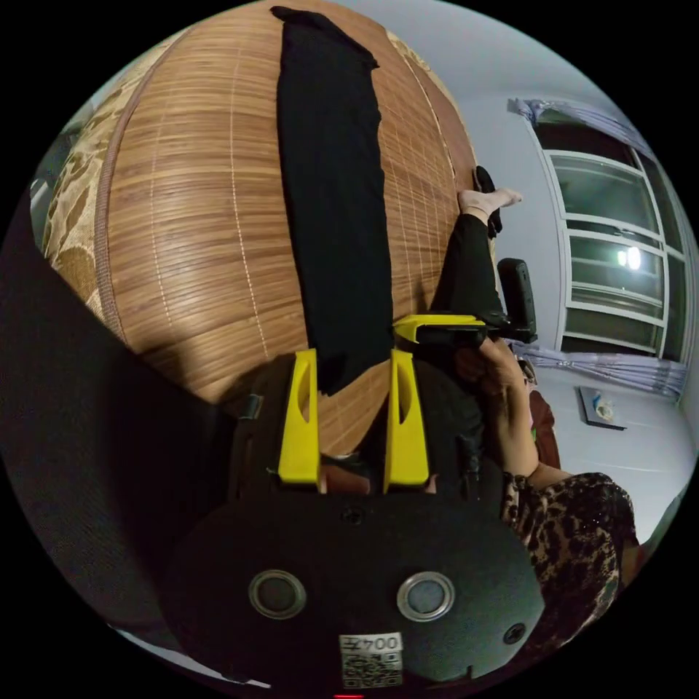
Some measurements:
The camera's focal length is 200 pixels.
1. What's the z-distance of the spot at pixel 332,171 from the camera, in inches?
~6.6 inches
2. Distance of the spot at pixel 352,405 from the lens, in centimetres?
~29.1 centimetres
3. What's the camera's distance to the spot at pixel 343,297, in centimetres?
~22.8 centimetres
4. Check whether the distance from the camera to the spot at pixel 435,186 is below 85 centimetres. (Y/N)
Y
